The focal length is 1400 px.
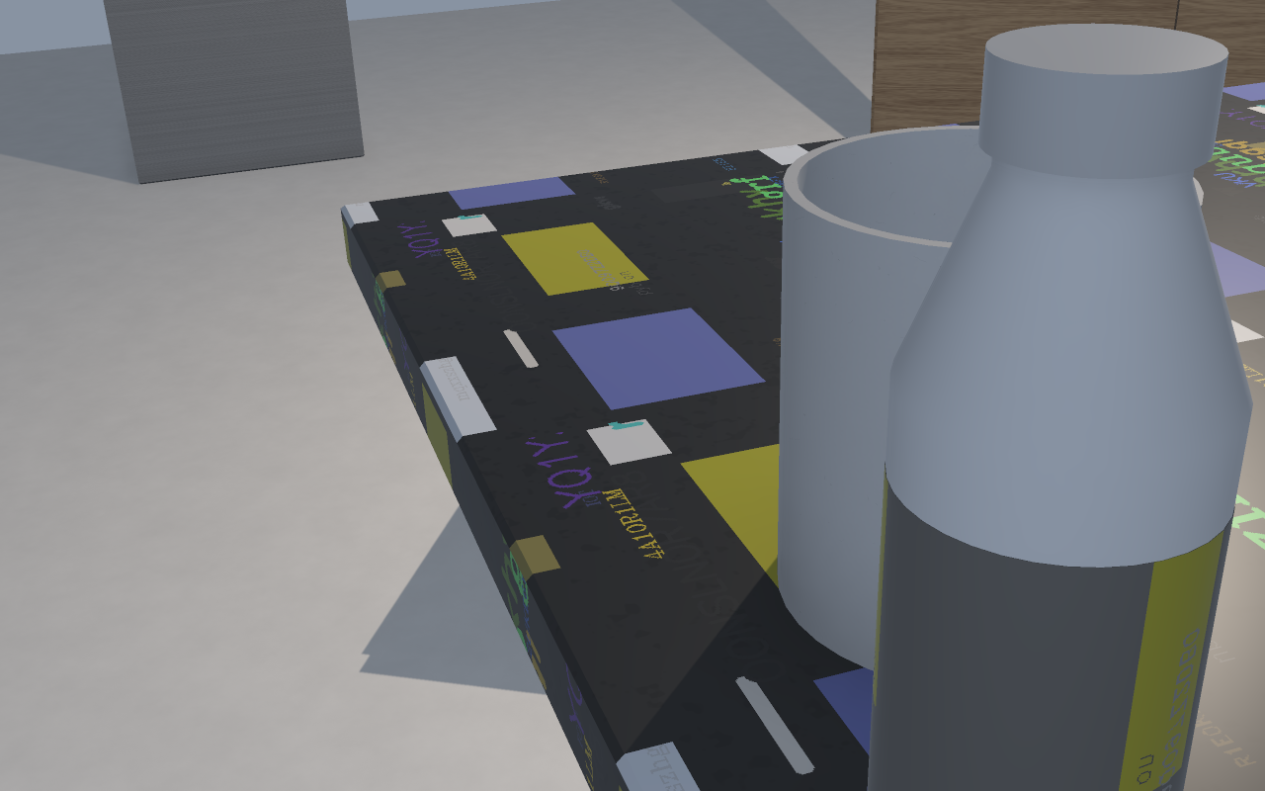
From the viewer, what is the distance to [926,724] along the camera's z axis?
0.211 m

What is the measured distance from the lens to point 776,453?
0.413 meters

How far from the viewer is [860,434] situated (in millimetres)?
296

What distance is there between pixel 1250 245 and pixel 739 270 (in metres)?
0.203

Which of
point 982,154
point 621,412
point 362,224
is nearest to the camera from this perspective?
point 982,154

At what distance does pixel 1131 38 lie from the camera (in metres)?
0.185

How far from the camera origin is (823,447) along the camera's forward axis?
12.08 inches

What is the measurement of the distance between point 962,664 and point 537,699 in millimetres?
1209

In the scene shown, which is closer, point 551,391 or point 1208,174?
point 551,391

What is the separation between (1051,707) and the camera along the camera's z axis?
0.198 meters

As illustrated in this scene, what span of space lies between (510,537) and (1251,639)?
0.609ft

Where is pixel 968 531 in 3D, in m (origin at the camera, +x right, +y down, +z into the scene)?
(0.046, 0.019, 0.192)

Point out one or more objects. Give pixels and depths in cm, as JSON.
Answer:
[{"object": "bottle", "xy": [1063, 436], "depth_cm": 18.1}]

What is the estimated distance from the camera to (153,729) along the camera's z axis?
1.352m

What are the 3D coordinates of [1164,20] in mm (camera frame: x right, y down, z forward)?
(504, -355, 1322)

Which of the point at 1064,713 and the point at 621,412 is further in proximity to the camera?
the point at 621,412

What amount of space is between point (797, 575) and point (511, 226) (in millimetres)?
308

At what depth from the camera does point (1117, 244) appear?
0.177 m
